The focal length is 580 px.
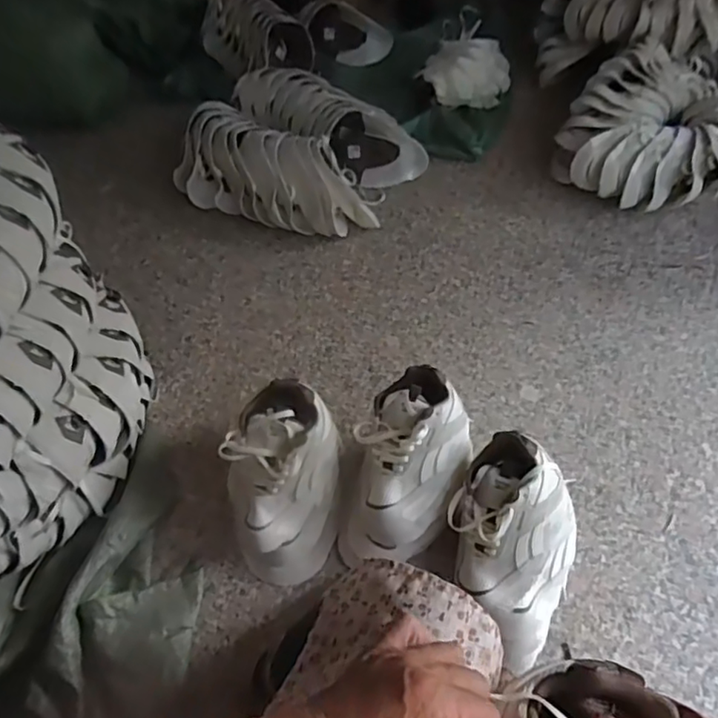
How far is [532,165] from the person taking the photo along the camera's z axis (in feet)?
4.518

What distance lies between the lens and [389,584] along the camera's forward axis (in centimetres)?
40.7

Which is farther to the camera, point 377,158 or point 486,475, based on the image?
point 377,158

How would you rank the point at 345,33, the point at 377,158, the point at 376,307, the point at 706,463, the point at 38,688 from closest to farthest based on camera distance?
the point at 38,688 < the point at 706,463 < the point at 376,307 < the point at 377,158 < the point at 345,33

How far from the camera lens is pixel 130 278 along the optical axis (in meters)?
1.169

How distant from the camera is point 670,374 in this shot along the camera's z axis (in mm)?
1028

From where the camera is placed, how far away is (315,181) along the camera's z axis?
1.180m

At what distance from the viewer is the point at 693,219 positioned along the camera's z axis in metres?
1.256

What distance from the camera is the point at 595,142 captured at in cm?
124.8

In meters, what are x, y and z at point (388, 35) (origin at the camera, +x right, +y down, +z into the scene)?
(0.084, -0.924, 1.663)

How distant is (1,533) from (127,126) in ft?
3.586

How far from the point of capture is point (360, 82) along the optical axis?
1.720 metres

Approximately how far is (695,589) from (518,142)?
1.057 meters

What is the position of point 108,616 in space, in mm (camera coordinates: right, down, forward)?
(-331, 341, 771)

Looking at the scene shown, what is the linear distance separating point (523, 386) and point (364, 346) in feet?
0.950

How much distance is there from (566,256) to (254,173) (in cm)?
66.4

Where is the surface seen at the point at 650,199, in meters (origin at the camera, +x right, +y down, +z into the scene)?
(0.608, -0.332, 1.217)

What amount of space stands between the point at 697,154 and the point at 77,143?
139.2 centimetres

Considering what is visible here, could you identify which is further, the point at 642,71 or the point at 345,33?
the point at 345,33

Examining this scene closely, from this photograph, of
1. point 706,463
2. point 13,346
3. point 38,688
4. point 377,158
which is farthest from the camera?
point 377,158

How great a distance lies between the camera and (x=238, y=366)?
3.408ft

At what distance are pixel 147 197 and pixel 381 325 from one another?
0.670 metres

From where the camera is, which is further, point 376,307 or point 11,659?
point 376,307
